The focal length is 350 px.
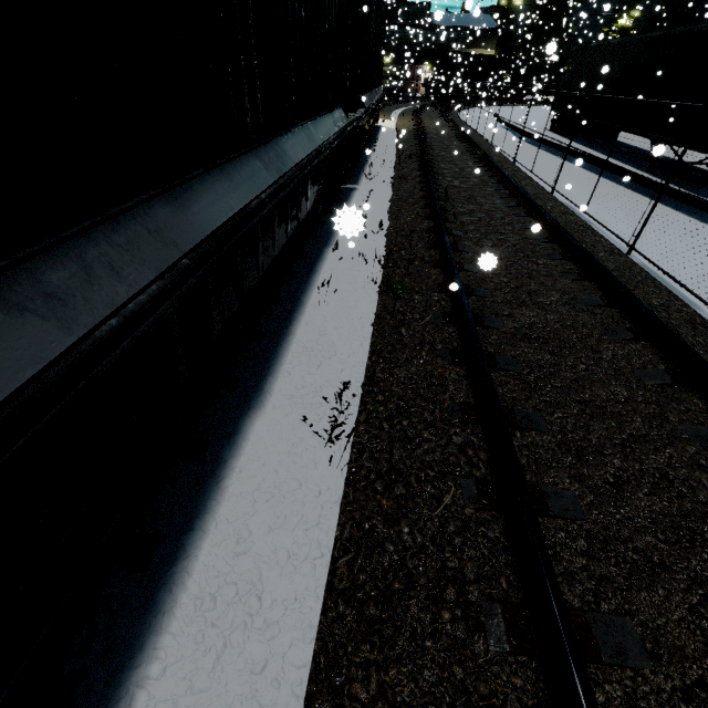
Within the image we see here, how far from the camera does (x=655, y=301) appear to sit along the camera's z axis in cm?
472

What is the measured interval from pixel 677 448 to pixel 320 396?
9.44ft

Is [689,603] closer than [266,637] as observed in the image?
No

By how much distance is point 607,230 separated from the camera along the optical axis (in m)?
6.95

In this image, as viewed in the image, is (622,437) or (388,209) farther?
(388,209)

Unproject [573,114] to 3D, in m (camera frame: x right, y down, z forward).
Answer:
(10.80, -11.78, 17.41)

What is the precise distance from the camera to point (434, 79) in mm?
39656

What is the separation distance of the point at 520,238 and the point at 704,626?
577cm

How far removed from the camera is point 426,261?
5.31m

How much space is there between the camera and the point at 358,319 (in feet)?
13.5

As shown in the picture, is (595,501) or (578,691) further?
(595,501)

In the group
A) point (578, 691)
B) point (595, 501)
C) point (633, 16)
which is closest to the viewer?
point (578, 691)

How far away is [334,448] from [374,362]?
113cm

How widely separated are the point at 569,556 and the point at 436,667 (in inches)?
39.9

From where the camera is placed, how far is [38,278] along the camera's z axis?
1126 mm

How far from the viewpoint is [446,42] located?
5016 cm

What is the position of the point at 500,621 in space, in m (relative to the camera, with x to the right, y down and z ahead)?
(0.75, 1.36, 1.81)

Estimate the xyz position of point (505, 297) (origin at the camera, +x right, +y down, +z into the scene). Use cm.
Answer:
(196, -74, 459)

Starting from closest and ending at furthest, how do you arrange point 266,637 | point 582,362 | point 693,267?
point 266,637
point 582,362
point 693,267

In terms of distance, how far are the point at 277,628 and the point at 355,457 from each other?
115 centimetres

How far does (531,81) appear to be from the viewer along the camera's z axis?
150 ft

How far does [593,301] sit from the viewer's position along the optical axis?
14.9ft

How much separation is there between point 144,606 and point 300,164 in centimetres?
365
